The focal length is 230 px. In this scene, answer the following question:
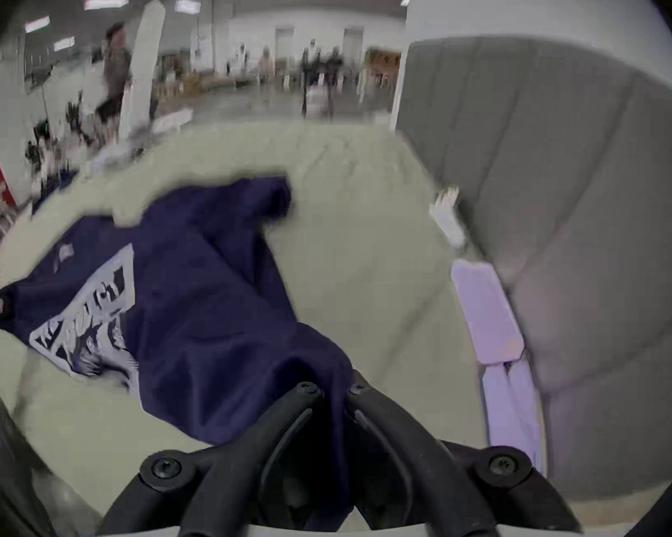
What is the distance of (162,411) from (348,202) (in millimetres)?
377

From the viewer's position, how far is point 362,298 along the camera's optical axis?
26.3cm

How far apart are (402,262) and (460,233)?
120mm

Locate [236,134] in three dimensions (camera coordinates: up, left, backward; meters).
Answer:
(0.404, 0.299, -0.589)

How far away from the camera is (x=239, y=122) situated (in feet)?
2.252

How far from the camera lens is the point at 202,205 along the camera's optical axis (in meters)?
0.281

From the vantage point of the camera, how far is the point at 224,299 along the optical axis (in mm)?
208

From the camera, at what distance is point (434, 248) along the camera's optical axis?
33.0cm

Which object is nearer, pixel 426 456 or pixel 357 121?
pixel 426 456

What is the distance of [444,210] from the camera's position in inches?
14.43

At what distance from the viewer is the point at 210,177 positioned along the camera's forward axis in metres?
0.415

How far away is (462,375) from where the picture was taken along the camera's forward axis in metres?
0.208

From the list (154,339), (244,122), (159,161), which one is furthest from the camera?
(244,122)

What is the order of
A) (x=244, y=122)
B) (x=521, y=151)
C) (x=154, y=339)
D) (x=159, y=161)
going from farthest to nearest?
(x=244, y=122), (x=159, y=161), (x=521, y=151), (x=154, y=339)

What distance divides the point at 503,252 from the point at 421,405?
0.814 feet

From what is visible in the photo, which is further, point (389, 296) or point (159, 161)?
point (159, 161)

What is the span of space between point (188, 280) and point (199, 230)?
79mm

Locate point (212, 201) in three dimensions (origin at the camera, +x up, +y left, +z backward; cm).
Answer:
(9.3, 17.3, -28.8)

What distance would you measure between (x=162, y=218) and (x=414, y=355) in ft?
1.195

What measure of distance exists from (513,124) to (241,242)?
41.3 cm

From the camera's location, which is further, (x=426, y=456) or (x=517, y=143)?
(x=517, y=143)

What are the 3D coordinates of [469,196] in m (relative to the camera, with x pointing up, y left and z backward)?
(0.134, -0.247, -0.375)

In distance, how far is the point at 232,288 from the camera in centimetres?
21.6
